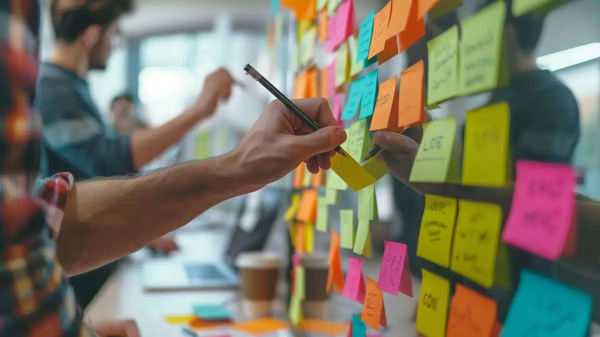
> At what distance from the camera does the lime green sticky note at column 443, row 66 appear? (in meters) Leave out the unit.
0.733
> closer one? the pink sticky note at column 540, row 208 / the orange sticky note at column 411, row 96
pink sticky note
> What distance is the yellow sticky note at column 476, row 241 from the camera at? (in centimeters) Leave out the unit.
67.6
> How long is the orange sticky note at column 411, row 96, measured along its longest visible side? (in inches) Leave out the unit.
2.8
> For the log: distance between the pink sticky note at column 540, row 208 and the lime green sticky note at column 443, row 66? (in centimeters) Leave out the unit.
19.8
